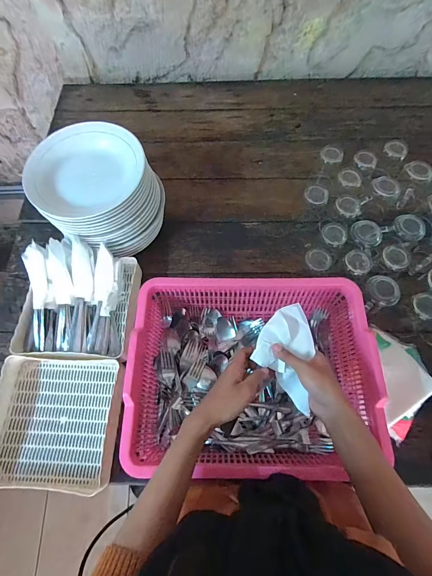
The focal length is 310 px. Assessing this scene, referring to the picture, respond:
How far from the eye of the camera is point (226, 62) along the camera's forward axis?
0.954m

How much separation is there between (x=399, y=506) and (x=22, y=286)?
775 mm

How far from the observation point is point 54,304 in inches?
24.36

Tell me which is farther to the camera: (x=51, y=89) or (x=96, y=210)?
(x=51, y=89)

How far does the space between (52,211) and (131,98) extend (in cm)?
57.6

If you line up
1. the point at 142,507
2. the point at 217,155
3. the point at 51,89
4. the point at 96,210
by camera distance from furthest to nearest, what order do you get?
the point at 51,89 > the point at 217,155 > the point at 96,210 > the point at 142,507

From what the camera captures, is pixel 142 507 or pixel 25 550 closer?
pixel 142 507

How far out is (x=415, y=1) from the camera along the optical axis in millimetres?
786

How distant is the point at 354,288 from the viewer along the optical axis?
0.532 metres

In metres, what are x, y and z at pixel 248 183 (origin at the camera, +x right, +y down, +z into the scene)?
(0.084, -0.269, 0.792)

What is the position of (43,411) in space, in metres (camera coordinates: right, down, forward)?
(-0.328, 0.234, 0.581)

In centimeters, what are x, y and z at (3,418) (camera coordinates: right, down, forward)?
(-38.1, 23.4, 54.8)

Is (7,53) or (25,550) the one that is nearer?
(7,53)

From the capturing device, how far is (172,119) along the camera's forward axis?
89.6cm

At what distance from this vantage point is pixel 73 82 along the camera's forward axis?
100.5cm

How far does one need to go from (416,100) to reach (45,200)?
3.356 feet

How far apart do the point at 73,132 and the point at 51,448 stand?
596mm

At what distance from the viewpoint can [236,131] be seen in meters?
0.880

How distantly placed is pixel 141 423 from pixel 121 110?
86.2 cm

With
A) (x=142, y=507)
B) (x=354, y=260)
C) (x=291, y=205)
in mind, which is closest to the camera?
(x=142, y=507)

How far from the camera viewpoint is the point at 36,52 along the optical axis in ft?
3.034

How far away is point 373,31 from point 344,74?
0.422 ft

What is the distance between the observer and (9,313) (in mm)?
672
